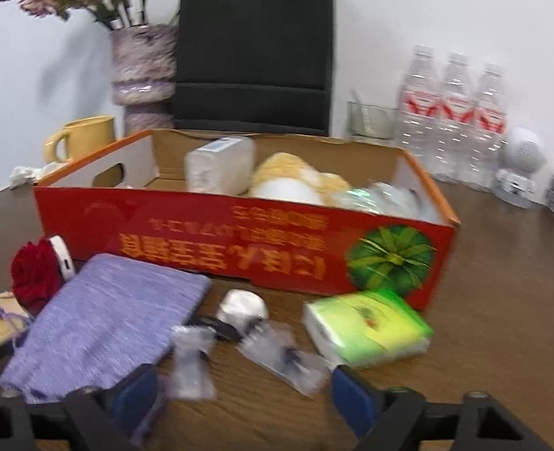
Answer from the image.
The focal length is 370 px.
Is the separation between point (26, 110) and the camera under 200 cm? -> yes
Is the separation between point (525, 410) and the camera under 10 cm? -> no
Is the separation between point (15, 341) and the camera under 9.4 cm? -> no
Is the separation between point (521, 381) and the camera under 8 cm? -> no
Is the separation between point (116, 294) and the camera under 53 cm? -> yes
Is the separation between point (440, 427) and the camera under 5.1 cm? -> no
